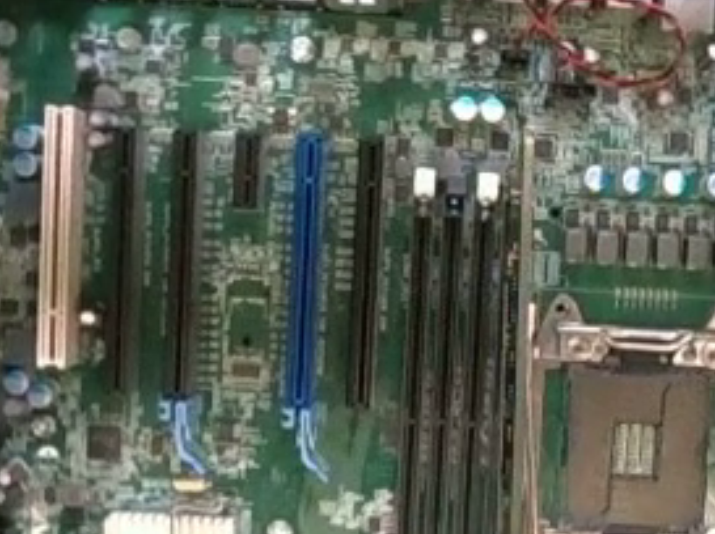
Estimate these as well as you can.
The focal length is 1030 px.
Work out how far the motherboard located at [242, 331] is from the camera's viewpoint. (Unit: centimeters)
~35.6 cm.
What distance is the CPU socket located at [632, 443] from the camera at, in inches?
~13.8 in.
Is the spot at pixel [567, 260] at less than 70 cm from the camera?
Yes.
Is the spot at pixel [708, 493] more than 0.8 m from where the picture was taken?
No.
